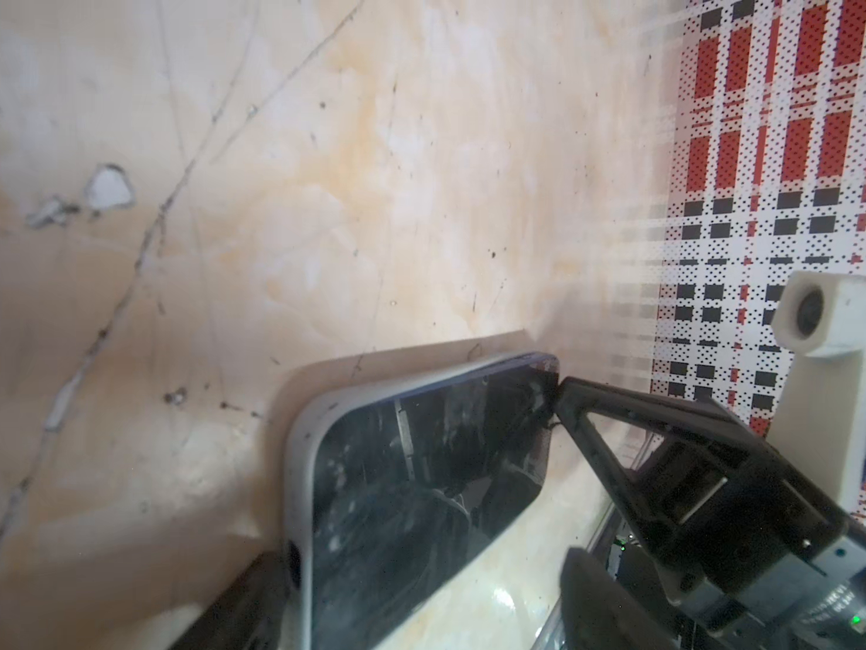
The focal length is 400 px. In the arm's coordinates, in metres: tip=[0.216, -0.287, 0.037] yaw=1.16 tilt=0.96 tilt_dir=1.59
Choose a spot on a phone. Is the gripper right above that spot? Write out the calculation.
Phone: pixel (415, 460)
Spot straight below the gripper: (361, 546)
Offset right in the image: about 0.021 m
Offset up in the image: about 0.016 m
Image right, in the arm's axes = (cos(yaw), sin(yaw)) = (cos(1.16), sin(1.16)) = (0.399, 0.917)
Image up, in the arm's axes = (-sin(yaw), cos(yaw)) = (-0.917, 0.399)
Move = offset right * image right + offset up * image up = 0.021 * (0.399, 0.917) + 0.016 * (-0.917, 0.399) = (-0.006, 0.026) m
New position = tip + move = (0.216, -0.287) + (-0.006, 0.026) = (0.210, -0.261) m
Length of the move = sqrt((-0.006)^2 + 0.026^2) = 0.027 m
Lined up (within 0.02 m)? 0.027 >= 0.02, so no
